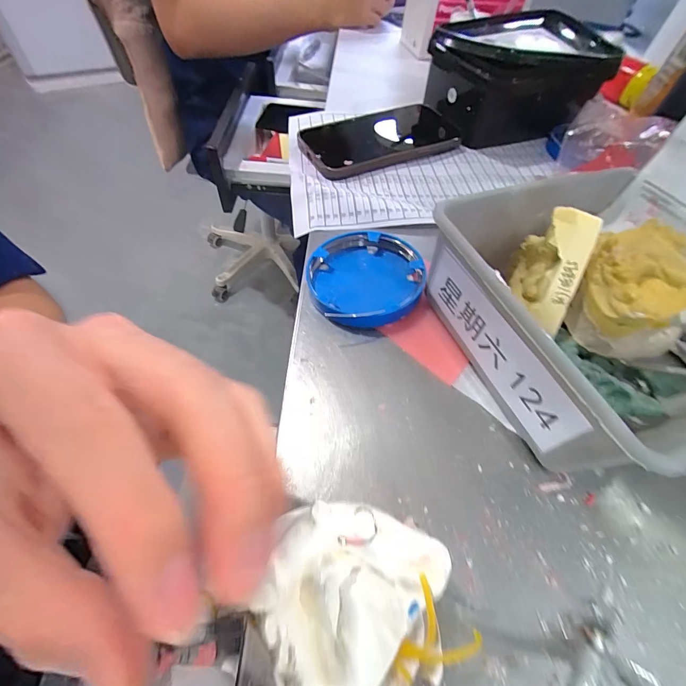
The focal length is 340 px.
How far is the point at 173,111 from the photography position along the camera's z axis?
0.84 meters

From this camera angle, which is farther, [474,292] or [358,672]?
[474,292]

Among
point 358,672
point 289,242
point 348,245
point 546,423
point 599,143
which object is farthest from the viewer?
point 289,242

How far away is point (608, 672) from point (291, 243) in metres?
1.38

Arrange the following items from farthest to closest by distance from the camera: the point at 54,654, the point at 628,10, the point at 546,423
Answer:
the point at 628,10, the point at 546,423, the point at 54,654

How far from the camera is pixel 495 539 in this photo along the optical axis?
0.16m

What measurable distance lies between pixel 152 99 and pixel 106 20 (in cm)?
14.5

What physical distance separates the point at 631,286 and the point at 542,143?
31.3cm

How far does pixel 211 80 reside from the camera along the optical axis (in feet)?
2.50

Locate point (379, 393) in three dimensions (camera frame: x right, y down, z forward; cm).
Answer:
(2.1, 2.9, 19.4)

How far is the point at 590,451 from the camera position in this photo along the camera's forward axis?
0.14m

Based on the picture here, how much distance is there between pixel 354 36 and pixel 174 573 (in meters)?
0.71

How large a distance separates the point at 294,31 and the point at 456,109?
0.38 metres

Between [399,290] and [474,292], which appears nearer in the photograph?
[474,292]

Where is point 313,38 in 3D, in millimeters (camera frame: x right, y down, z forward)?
(-76, -777, 872)

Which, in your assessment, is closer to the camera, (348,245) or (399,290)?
(399,290)

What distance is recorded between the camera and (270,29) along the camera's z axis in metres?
0.57

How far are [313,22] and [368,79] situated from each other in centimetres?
20.2

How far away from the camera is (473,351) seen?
0.638 ft

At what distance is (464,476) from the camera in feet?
0.56

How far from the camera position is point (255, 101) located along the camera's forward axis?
68.7 cm

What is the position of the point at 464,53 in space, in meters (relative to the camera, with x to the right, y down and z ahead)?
(0.113, -0.270, 0.320)

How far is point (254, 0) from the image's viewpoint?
538 millimetres
